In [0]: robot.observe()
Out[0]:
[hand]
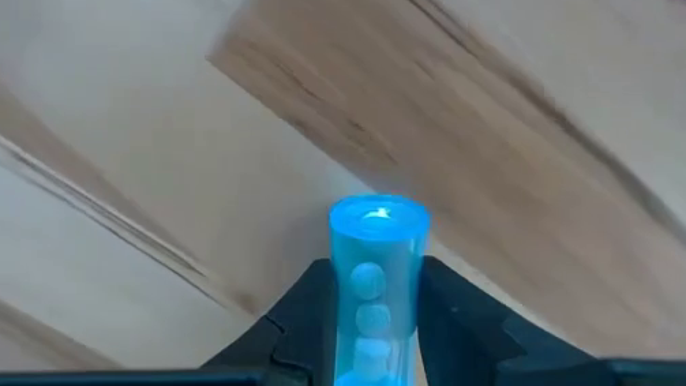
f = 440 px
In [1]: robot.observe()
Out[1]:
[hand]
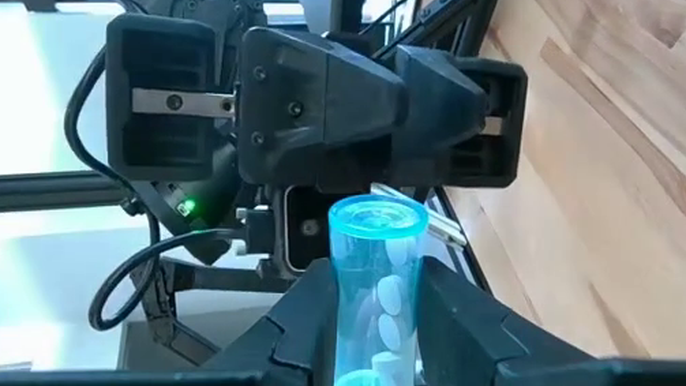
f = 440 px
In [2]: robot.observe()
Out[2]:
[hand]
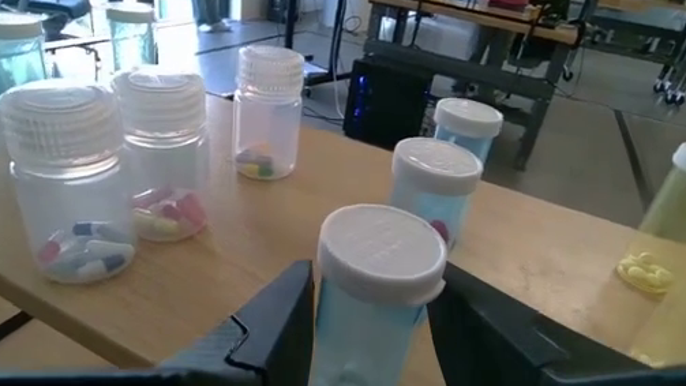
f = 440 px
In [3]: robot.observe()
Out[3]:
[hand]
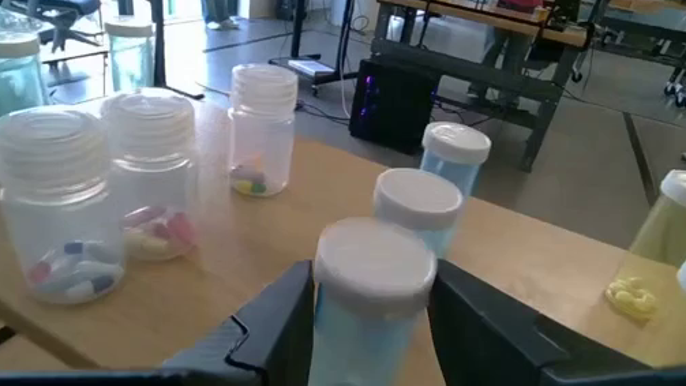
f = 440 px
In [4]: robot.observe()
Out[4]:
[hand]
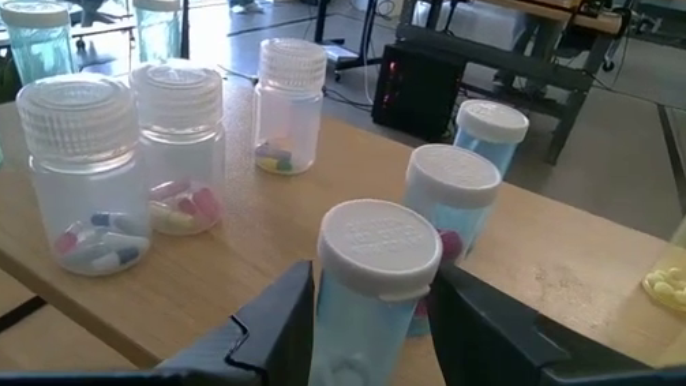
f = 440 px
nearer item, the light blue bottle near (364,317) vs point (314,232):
The light blue bottle near (364,317).
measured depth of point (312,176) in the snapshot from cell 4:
9.2 inches.
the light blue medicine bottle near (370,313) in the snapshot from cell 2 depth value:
3.3 inches.
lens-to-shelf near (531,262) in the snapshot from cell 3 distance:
8.6 inches.
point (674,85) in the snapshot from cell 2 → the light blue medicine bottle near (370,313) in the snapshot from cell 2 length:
215.8 inches.
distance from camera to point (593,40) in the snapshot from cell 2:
184.9 inches.
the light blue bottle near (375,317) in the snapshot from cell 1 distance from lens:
3.8 inches.
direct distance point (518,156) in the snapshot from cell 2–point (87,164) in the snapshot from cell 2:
124.5 inches.
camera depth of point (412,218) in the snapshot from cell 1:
4.0 inches.
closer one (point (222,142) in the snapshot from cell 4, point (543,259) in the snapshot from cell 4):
Point (222,142) in the snapshot from cell 4.
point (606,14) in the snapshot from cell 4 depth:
100.9 inches.
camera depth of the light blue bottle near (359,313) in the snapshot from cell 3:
3.5 inches.
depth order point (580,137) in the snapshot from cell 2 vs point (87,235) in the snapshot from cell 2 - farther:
Point (580,137) in the snapshot from cell 2.
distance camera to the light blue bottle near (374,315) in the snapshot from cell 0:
3.8 inches.
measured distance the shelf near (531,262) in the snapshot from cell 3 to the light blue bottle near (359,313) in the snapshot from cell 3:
6.2 inches.
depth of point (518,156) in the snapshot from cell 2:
118.8 inches.
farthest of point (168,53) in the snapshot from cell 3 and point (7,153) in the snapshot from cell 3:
Point (168,53) in the snapshot from cell 3.
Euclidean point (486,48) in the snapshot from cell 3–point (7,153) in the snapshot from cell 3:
125.1 inches.
